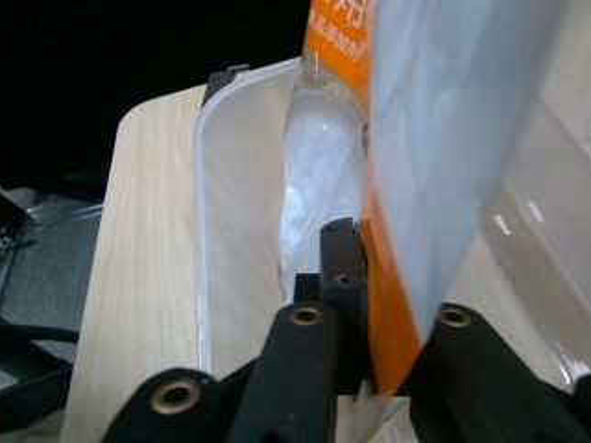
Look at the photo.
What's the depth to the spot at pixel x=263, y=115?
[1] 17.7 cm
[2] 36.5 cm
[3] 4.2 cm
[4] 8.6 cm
1
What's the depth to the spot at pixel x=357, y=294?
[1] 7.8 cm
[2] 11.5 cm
1
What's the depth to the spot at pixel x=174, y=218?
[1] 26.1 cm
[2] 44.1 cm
1
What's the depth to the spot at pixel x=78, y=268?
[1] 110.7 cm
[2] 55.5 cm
1
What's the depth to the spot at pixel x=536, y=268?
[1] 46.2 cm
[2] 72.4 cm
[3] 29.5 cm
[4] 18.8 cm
4
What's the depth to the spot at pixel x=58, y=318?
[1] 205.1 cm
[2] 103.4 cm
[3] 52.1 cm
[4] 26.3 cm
2
